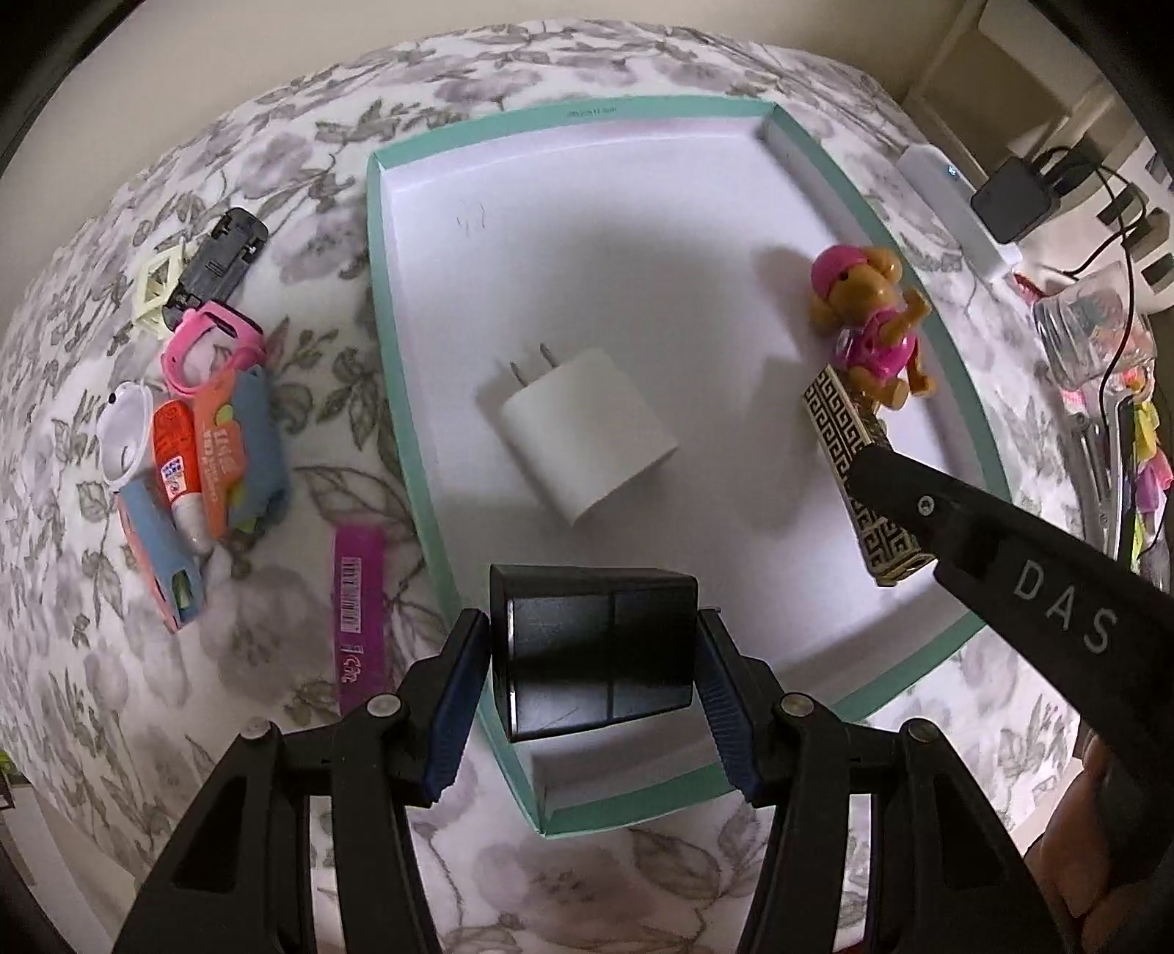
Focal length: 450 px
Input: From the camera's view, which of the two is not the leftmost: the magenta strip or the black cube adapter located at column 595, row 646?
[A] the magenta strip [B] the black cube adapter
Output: B
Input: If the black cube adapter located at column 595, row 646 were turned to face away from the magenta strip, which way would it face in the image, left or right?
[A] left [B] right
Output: B
